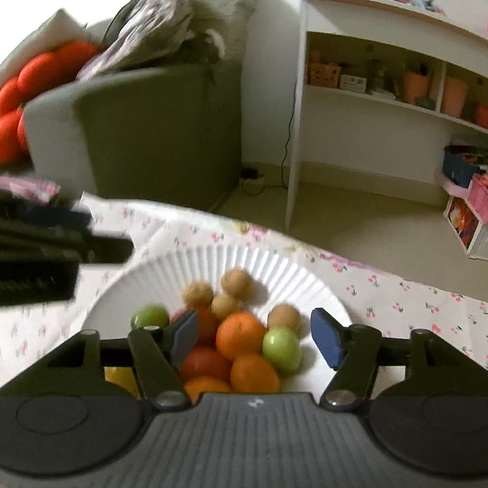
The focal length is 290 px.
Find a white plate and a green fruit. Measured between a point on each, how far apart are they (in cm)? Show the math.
White plate: at (157, 280), depth ≈ 25.0 cm
Green fruit: at (280, 345), depth ≈ 18.5 cm
Offset in the image plane ≈ 11.1 cm
Depth offset = 25.0 − 18.5 = 6.5 cm
Distance = √(offset in the image plane² + depth offset²) = √(11.1² + 6.5²) = 12.9 cm
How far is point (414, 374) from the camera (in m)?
0.060
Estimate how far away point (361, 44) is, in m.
0.825
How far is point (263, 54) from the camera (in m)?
0.921
